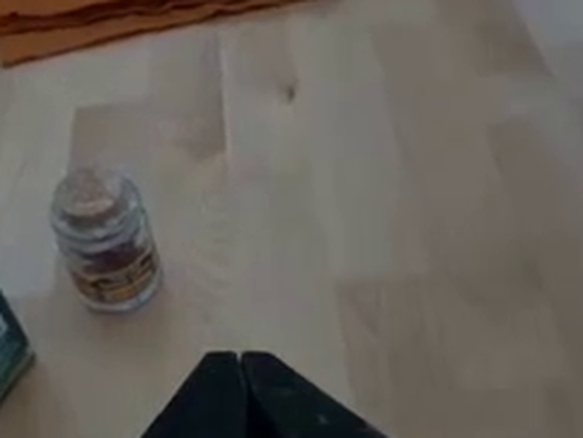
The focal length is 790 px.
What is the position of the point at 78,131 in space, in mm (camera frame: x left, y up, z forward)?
(121, 49, 434)

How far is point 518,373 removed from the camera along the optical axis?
12.72 inches

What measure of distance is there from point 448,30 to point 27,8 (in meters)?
0.27

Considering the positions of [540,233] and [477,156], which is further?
[477,156]

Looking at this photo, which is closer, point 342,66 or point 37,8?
point 342,66

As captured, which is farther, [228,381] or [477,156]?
[477,156]

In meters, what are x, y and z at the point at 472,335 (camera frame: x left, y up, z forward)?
(-0.073, -0.048, 0.336)

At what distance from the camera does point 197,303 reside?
351 mm

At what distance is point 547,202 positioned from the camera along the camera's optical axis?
382 mm

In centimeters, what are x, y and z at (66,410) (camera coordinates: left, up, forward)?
(9.4, -8.0, 31.7)

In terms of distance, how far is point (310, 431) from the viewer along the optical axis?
0.259 feet

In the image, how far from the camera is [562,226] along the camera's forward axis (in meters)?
0.37

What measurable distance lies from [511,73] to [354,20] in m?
0.10

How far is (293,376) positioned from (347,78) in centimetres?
37.0

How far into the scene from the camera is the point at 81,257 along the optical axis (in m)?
0.32

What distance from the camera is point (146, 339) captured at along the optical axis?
33.9 centimetres

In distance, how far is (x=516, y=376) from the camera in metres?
0.32

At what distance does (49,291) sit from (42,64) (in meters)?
0.18

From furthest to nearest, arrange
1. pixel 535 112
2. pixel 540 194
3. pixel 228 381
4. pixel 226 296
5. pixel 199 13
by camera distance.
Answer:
pixel 199 13 > pixel 535 112 > pixel 540 194 > pixel 226 296 > pixel 228 381

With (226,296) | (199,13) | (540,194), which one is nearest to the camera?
(226,296)

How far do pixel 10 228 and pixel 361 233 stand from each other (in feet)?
0.58

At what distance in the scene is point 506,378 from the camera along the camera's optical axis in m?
0.32

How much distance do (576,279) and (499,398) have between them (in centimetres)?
6.9
